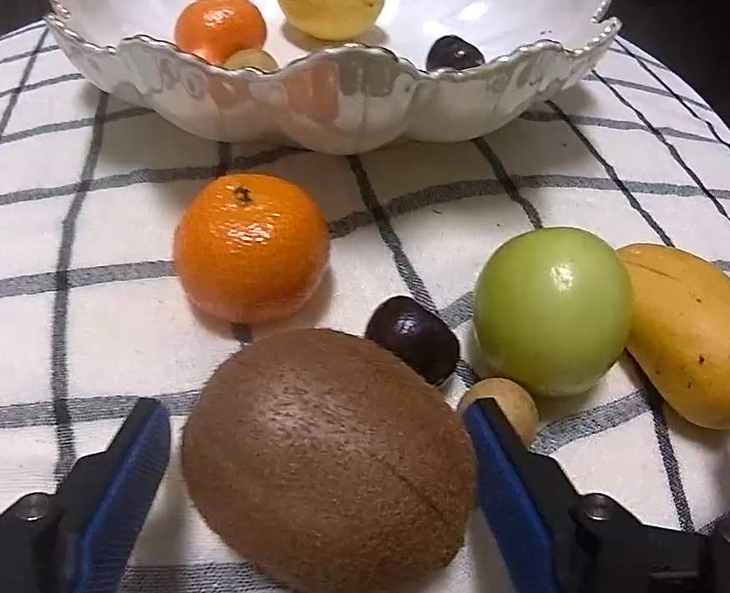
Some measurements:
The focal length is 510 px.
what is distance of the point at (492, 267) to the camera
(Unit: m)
0.139 m
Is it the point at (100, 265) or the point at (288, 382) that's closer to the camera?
the point at (288, 382)
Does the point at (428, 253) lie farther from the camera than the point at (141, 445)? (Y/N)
Y
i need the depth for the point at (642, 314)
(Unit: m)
0.146 m
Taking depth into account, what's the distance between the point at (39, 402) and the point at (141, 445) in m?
0.066 m
